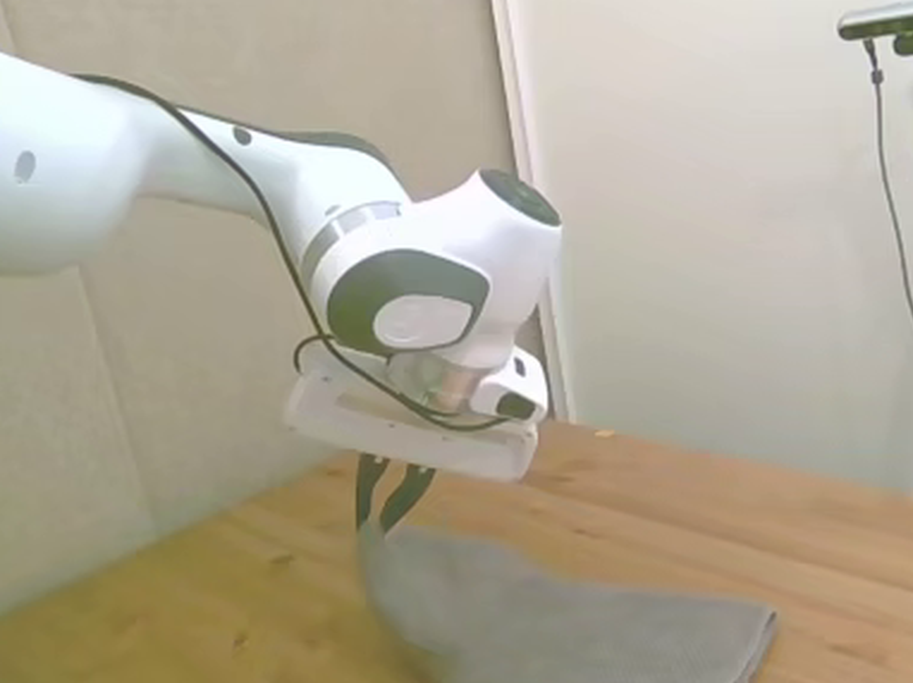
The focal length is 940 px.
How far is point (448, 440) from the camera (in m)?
0.759
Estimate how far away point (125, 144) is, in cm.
48.1
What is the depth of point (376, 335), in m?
0.610
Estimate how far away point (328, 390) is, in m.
0.715
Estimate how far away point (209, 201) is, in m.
0.627
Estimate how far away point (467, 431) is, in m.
0.760
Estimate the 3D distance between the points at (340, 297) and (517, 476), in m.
0.264
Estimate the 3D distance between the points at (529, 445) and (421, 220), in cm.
23.3
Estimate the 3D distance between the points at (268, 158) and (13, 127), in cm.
21.3
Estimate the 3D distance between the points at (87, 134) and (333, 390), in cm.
30.3
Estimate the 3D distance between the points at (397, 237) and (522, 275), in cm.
9.8
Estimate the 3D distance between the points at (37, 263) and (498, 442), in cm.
38.9
